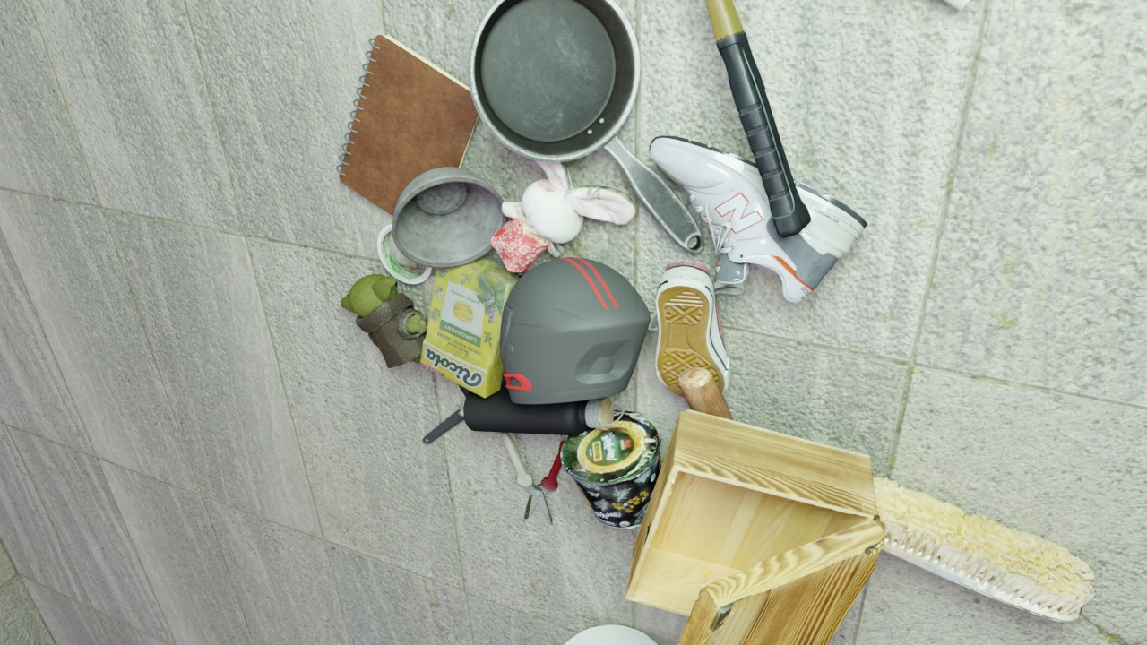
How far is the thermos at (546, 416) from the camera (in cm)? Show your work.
Edge pixels: (462, 409), (613, 416)
True size across the line of sight: about 20.8 cm
Size in pixels = sqrt((613 - 462)^2 + (416 - 409)^2) = 151 px
Focal length: about 820 px
Distance = focal length * true size / size in pixels = 820 * 20.8 / 151 = 113.0 cm
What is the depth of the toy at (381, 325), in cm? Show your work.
Edge pixels: (358, 279), (419, 360)
True size across the line of sight: about 14.8 cm
Size in pixels = sqrt((419 - 358)^2 + (360 - 279)^2) = 101 px
Distance = focal length * true size / size in pixels = 820 * 14.8 / 101 = 120.2 cm
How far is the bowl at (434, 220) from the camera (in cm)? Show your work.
Edge pixels: (392, 221), (504, 220)
True size across the line of sight: about 14.3 cm
Size in pixels = sqrt((504 - 392)^2 + (221 - 220)^2) = 112 px
Distance = focal length * true size / size in pixels = 820 * 14.3 / 112 = 104.7 cm
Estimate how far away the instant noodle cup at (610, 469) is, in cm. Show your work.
Edge pixels: (618, 411), (618, 527)
True size across the line of sight: about 15.9 cm
Size in pixels = 527 - 411 = 116 px
Distance = focal length * true size / size in pixels = 820 * 15.9 / 116 = 112.4 cm
